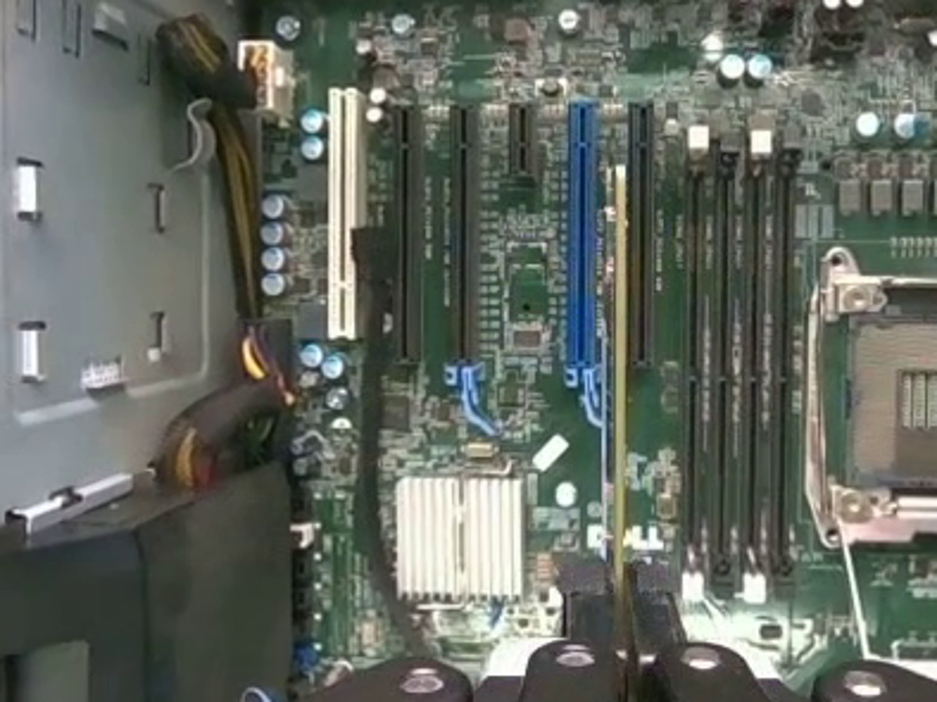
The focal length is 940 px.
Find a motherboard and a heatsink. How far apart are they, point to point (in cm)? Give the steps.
Motherboard: at (790, 305), depth: about 32.1 cm
Heatsink: at (457, 522), depth: about 32.8 cm
Gap across the image: about 13.7 cm
Depth gap = 32.8 - 32.1 = 0.7 cm
Total distance = sqrt(gap across the image^2 + depth gap^2) = sqrt(13.7^2 + 0.7^2) = 13.7 cm
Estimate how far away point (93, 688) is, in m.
0.215
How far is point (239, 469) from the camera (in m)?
0.291
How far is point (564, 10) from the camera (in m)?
0.326
